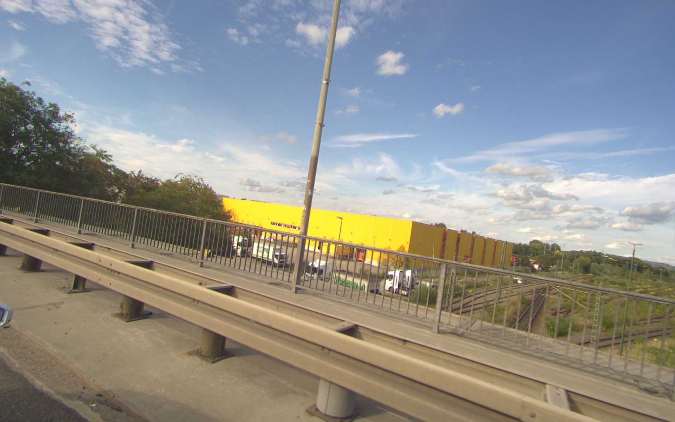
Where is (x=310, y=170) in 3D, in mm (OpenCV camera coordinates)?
(-518, -885, 6386)

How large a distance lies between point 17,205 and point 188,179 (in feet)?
112

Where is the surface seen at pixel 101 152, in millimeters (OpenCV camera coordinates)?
(-28121, -7696, 40974)

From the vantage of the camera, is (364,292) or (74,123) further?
(364,292)

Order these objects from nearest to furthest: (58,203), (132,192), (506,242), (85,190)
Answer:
(58,203) → (85,190) → (132,192) → (506,242)

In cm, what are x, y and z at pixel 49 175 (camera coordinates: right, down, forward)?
(-2152, -320, 2579)

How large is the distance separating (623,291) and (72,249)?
20.0 feet

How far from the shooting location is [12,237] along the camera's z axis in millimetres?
4883

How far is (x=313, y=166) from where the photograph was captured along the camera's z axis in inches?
252

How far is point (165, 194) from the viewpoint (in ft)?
120

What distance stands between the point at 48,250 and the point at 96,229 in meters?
8.23

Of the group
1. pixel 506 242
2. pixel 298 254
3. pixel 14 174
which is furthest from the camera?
pixel 506 242

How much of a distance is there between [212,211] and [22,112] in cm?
1775

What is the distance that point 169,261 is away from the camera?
7429mm

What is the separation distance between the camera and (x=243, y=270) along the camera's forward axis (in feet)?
25.4

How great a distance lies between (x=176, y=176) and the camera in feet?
142

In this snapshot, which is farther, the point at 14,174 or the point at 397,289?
the point at 397,289

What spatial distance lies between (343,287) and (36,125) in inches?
1419

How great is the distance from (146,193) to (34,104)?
10759 millimetres

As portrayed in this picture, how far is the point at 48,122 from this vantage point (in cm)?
2637

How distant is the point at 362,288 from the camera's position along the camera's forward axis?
153 feet

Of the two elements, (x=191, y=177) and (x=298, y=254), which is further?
(x=191, y=177)

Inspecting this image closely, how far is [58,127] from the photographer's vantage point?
93.2 feet
